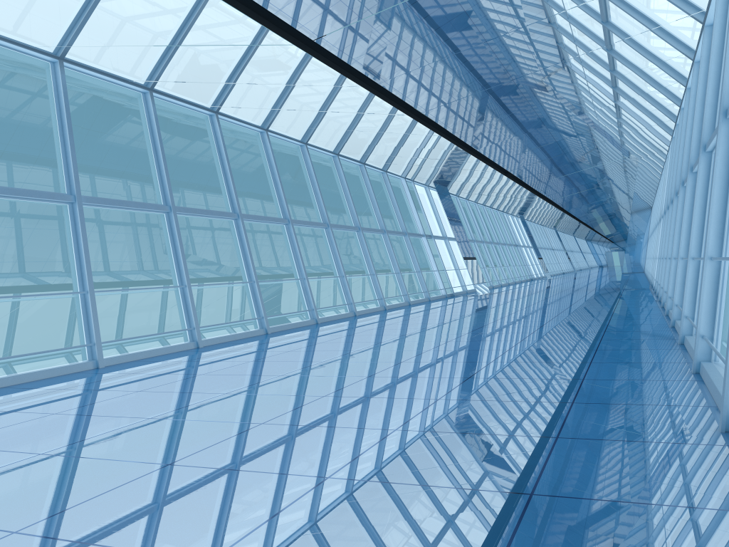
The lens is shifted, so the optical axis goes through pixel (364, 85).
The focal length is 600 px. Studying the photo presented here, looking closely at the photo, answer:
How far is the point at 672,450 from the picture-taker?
10.4 ft

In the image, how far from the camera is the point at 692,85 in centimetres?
1123

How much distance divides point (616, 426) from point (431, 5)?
14.4ft

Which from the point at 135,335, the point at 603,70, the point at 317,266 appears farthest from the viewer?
the point at 135,335

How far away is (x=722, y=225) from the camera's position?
541 cm

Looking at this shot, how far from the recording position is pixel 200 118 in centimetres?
4751

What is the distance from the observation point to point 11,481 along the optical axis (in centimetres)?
328

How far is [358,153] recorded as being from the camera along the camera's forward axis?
56.6ft

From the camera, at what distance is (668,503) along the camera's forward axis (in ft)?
8.15

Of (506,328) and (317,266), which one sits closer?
(506,328)

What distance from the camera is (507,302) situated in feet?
55.2

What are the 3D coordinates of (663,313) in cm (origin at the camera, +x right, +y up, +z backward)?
(538, -411, -1085)

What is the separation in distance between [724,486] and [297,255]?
11604mm

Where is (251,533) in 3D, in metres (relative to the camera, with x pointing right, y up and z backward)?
(-0.45, -1.80, -2.42)

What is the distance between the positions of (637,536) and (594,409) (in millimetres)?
2079

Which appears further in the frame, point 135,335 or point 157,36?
point 135,335

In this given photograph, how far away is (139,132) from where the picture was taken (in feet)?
162

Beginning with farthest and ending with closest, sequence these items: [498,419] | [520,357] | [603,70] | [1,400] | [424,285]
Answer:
[424,285], [603,70], [520,357], [1,400], [498,419]

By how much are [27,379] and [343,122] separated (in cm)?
685

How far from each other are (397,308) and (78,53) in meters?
11.7

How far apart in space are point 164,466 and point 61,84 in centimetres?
726

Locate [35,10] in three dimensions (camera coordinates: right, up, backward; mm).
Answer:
(-3797, 869, -6965)

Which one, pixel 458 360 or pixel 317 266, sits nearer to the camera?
pixel 458 360
